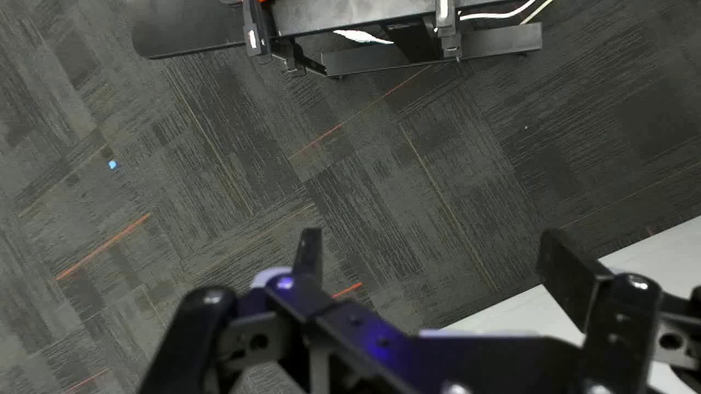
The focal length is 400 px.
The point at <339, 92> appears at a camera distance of 143 cm.
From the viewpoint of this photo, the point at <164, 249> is 172 cm away.
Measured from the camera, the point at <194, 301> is 10 cm away.
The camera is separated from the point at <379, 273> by 148 cm.
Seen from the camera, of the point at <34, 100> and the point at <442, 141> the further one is the point at <34, 100>.
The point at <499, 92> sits 130 cm from the camera.
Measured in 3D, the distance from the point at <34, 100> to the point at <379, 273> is 169 cm.
